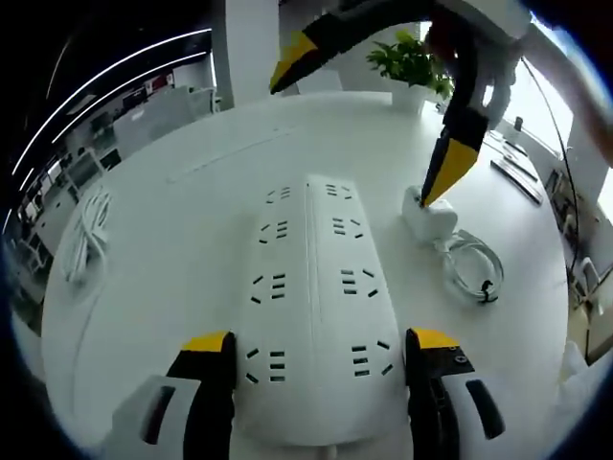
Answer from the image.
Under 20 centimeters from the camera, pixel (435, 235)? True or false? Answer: true
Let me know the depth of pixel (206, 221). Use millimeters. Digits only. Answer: 197
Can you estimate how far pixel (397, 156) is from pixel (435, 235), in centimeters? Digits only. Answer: 19.5
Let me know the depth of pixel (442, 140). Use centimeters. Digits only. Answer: 9.1
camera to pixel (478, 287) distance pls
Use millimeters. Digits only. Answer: 132
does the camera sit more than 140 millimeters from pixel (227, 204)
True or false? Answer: true
